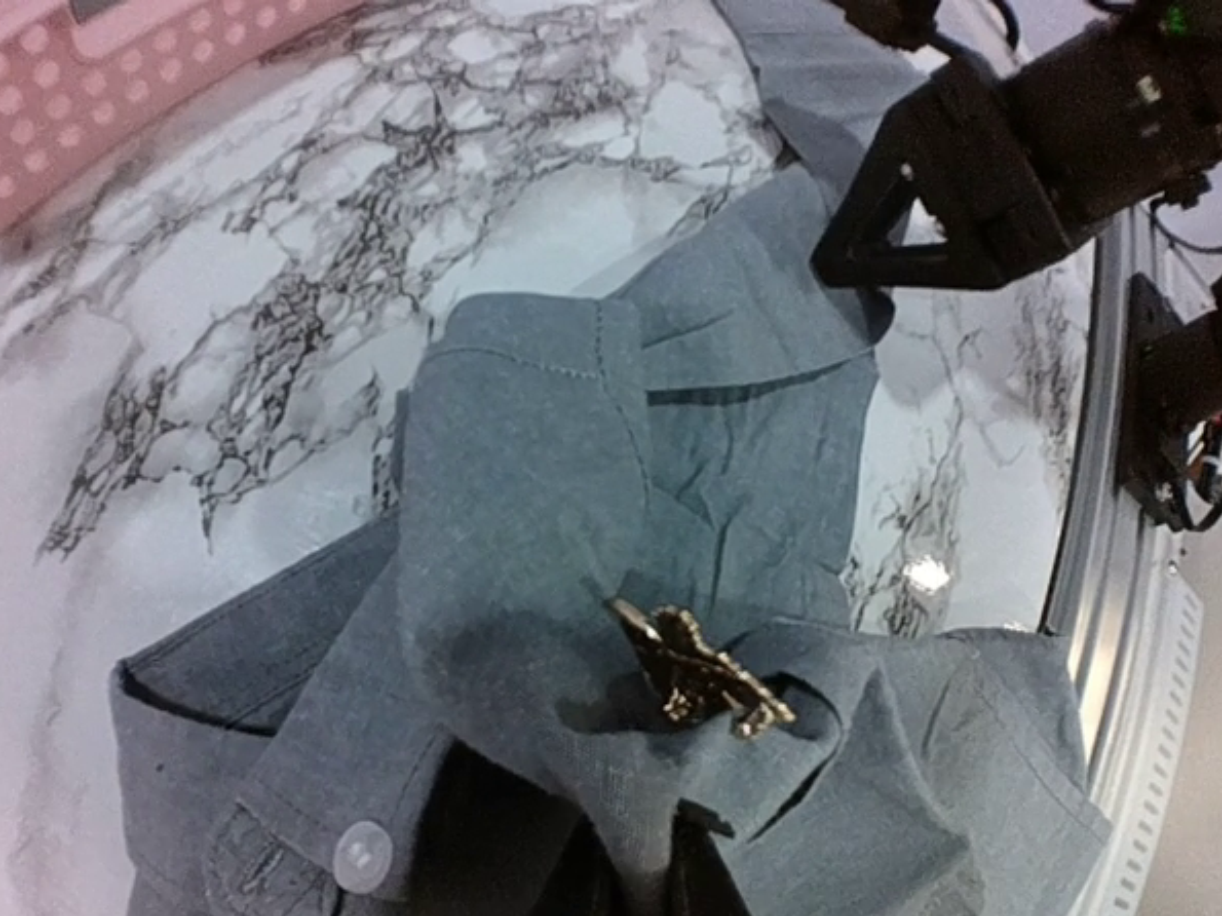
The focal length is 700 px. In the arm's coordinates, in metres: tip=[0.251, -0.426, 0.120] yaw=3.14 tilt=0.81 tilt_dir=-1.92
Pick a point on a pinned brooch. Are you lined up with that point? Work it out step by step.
Pinned brooch: pixel (701, 674)
Going straight down, the gripper lands at: (519, 775)
Offset right in the picture ≈ 0.008 m
Offset up in the picture ≈ 0.026 m
Picture right, in the arm's axes = (cos(yaw), sin(yaw)) = (cos(3.14), sin(3.14)) = (-1.000, 0.002)
Picture up, in the arm's axes = (-sin(yaw), cos(yaw)) = (-0.002, -1.000)
Move = offset right * picture right + offset up * picture up = 0.008 * (-1.000, 0.002) + 0.026 * (-0.002, -1.000) = (-0.008, -0.026) m
Target = tip + move = (0.251, -0.426) + (-0.008, -0.026) = (0.243, -0.452) m
Distance to move = sqrt((-0.008)^2 + (-0.026)^2) = 0.027 m
Lined up (within 0.02 m)? 0.027 >= 0.02, so no
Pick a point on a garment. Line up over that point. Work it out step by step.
Garment: pixel (565, 454)
Going straight down, the gripper lands at: (519, 775)
Offset right in the picture ≈ -0.005 m (as if seen from straight overhead; perspective puts the point's pixel right of the landing spot)
Offset up in the picture ≈ 0.070 m
Picture right, in the arm's axes = (cos(yaw), sin(yaw)) = (cos(3.14), sin(3.14)) = (-1.000, 0.002)
Picture up, in the arm's axes = (-sin(yaw), cos(yaw)) = (-0.002, -1.000)
Move = offset right * picture right + offset up * picture up = -0.005 * (-1.000, 0.002) + 0.070 * (-0.002, -1.000) = (0.005, -0.070) m
Target = tip + move = (0.251, -0.426) + (0.005, -0.070) = (0.256, -0.496) m
Distance to move = sqrt(0.005^2 + (-0.070)^2) = 0.070 m
Lined up already (within 0.02 m)? 0.070 >= 0.02, so no
